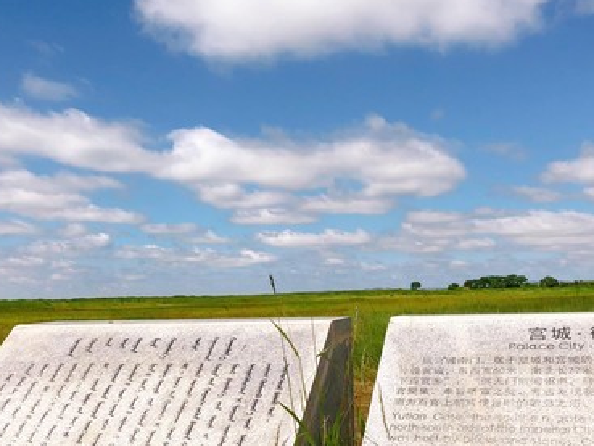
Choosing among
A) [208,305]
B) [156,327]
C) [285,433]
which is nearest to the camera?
[285,433]

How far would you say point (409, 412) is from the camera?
3.12 metres

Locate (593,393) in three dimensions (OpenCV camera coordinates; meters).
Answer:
(1.26, 0.73, 3.01)

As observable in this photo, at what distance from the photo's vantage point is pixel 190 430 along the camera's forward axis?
3241 millimetres

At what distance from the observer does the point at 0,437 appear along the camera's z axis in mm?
3569

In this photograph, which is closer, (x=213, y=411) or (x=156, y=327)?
(x=213, y=411)

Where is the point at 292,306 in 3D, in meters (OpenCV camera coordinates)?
(-0.16, 2.84, 24.53)

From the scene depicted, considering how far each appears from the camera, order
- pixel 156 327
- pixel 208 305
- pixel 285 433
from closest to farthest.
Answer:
pixel 285 433 < pixel 156 327 < pixel 208 305

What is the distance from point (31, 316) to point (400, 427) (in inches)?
867

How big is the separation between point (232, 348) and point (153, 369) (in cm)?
41

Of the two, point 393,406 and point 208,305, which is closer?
point 393,406

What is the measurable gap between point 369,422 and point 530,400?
27.6 inches

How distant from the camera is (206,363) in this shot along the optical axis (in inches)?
142

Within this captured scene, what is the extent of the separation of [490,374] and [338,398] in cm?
86

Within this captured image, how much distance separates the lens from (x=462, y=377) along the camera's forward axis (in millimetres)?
3224

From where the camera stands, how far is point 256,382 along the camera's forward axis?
3404mm

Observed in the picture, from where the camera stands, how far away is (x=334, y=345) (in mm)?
3559

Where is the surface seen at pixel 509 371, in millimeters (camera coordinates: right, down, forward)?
(954, 666, 3203)

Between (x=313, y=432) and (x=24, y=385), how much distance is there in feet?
5.35

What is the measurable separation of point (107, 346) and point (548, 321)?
2.28m

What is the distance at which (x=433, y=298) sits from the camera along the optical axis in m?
27.8

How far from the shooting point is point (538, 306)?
14191mm

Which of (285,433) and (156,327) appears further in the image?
(156,327)
